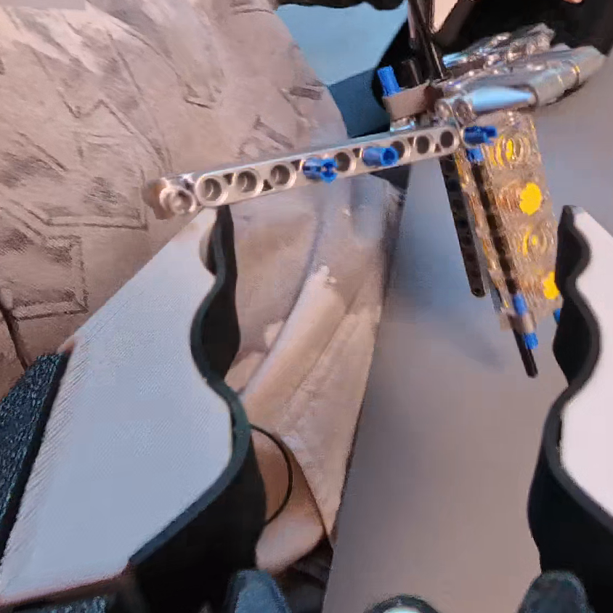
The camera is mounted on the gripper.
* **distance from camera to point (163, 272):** 114 millimetres
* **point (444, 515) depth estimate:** 248 millimetres
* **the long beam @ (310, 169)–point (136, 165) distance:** 163 millimetres
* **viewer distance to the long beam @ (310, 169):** 145 millimetres
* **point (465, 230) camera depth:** 183 millimetres
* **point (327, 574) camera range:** 291 millimetres
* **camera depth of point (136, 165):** 285 millimetres
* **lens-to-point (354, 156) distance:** 146 millimetres
